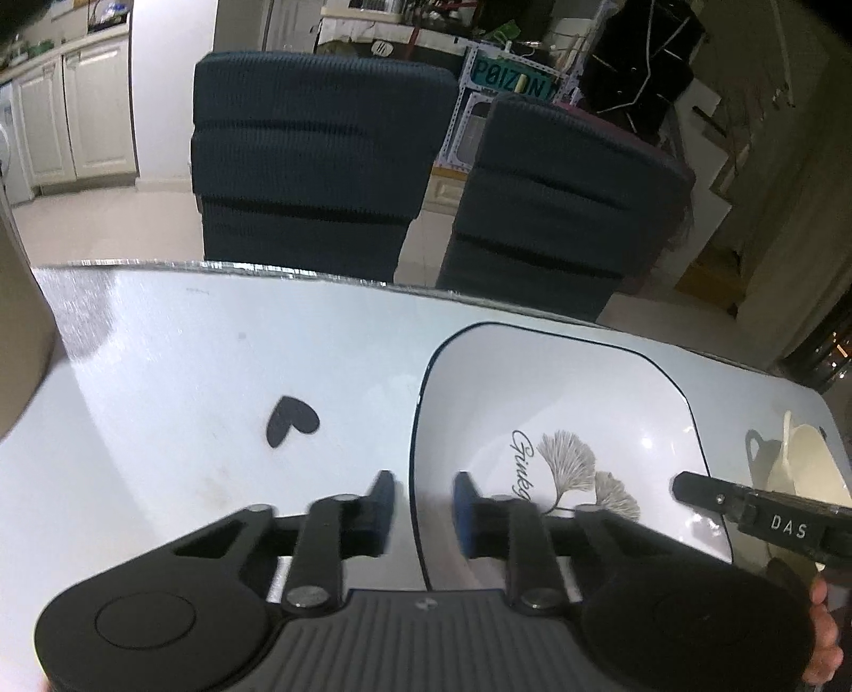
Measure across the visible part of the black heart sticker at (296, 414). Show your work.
True size ≈ 2.6 cm
Opposite edges: (266, 427), (313, 408)
Size in the image = √((313 - 266)² + (427 - 408)²) = 51 px
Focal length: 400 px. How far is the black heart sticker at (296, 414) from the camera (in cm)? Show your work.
Depth = focal length · true size / size in the image = 400 · 2.6 / 51 = 20.4 cm
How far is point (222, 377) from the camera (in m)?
0.200
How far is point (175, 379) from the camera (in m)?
0.190
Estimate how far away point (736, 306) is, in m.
2.136
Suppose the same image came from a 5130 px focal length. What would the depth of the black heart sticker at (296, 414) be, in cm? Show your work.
Depth = focal length · true size / size in the image = 5130 · 2.6 / 51 = 261.5 cm
